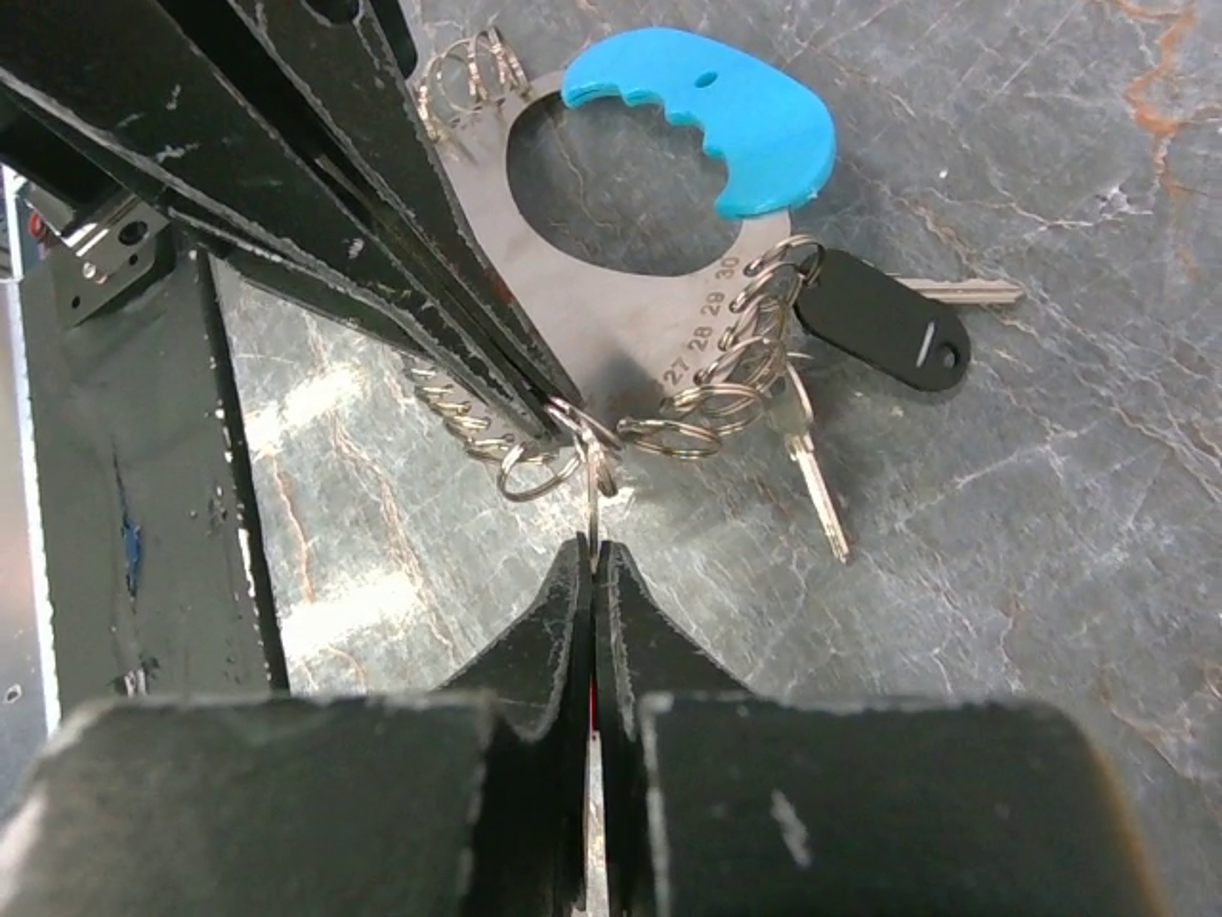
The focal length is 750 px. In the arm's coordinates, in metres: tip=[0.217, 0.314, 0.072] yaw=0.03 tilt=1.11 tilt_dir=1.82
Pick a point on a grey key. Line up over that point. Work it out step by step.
Grey key: pixel (791, 415)
Where the gripper would land: (689, 576)
Gap right in the image: about 0.032 m
Gap up in the image: about 0.038 m
Image right, in the arm's axes = (cos(yaw), sin(yaw)) = (cos(0.03), sin(0.03)) = (1.000, 0.030)
Image up, in the arm's axes = (-sin(yaw), cos(yaw)) = (-0.030, 1.000)
Move = gap right * image right + gap up * image up = 0.032 * (1.000, 0.030) + 0.038 * (-0.030, 1.000) = (0.031, 0.039) m
Target = tip + move = (0.217, 0.314) + (0.031, 0.039) = (0.248, 0.353) m
Distance to move = sqrt(0.031^2 + 0.039^2) = 0.050 m
Lined up before moving (within 0.02 m)? 0.050 >= 0.02, so no
